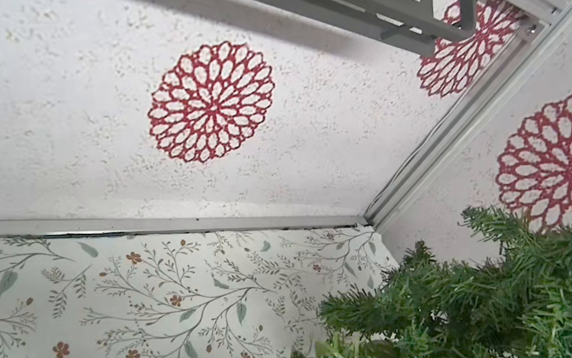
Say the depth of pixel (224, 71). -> ~0.479 meters
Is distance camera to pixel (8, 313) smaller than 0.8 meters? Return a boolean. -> True
